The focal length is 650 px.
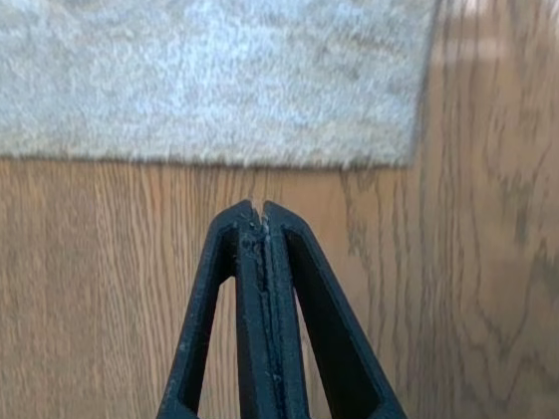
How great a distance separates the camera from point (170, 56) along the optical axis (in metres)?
0.45

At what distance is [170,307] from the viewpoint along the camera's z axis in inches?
20.20

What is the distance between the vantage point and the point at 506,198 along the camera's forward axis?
51.1cm

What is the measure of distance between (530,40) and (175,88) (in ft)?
0.82

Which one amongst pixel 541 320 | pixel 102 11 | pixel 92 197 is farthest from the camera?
pixel 541 320

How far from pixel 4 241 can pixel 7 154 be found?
0.07m

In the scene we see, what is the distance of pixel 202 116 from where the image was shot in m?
0.45

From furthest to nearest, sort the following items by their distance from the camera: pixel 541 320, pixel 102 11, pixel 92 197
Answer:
pixel 541 320
pixel 92 197
pixel 102 11

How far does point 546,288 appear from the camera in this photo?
0.53 m

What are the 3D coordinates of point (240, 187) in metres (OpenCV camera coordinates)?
(-0.032, -0.016, 0.494)

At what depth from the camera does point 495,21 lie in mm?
474

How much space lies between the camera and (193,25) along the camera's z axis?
0.44 metres

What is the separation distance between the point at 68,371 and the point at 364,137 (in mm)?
308

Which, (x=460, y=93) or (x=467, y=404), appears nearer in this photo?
(x=460, y=93)

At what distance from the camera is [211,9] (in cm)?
44.2

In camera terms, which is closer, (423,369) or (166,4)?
(166,4)

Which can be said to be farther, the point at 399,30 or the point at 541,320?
the point at 541,320

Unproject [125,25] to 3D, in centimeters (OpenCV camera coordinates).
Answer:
(-10.7, -12.6, 44.2)

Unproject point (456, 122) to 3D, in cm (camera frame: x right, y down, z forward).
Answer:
(12.6, -6.2, 49.2)

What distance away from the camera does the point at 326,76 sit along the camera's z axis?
44.9cm

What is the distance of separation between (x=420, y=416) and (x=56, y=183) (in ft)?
1.19

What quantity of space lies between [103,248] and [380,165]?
0.22 m

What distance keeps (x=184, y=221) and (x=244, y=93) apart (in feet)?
0.37
